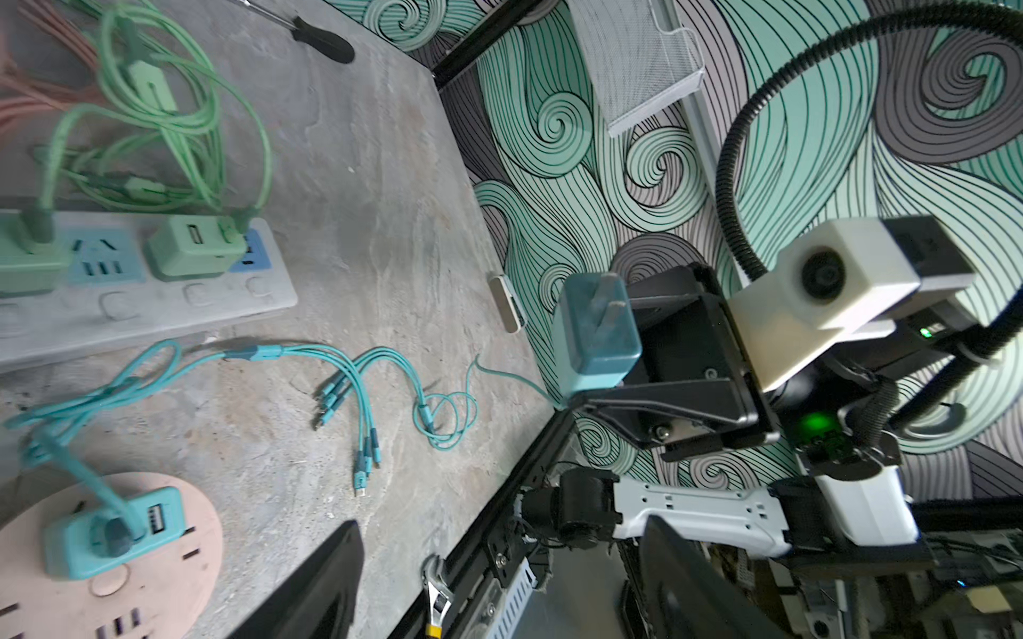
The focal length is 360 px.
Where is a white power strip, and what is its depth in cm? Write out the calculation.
Position in the image: (112, 309)
Opposite edges: (123, 213), (150, 342)
Span in pixels = sqrt((150 - 123)^2 + (342 - 213)^2) = 132 px
Actual span ≈ 8.2 cm
Distance from the camera = focal length * actual span / span in pixels = 360 * 8.2 / 132 = 22.4 cm
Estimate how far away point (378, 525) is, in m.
0.353
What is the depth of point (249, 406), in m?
0.291
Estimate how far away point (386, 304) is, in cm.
44.5
